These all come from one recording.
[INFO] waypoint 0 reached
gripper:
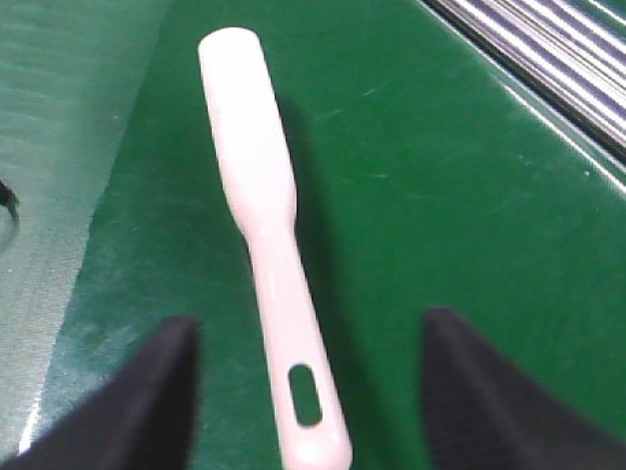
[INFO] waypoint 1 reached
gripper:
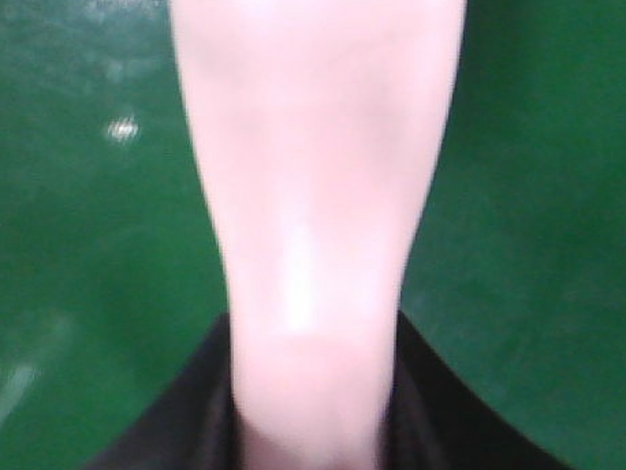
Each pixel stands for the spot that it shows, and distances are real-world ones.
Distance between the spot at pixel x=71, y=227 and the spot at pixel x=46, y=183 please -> 1.2 cm
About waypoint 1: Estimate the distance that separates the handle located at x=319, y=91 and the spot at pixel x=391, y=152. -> 1.4 cm
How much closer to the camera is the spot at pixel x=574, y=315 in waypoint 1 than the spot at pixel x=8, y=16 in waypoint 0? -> 32.8 cm
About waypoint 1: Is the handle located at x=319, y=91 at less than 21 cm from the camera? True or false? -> true
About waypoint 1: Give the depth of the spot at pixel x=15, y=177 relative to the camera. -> 16.1 cm
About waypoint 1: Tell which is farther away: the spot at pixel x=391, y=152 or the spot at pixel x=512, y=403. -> the spot at pixel x=512, y=403
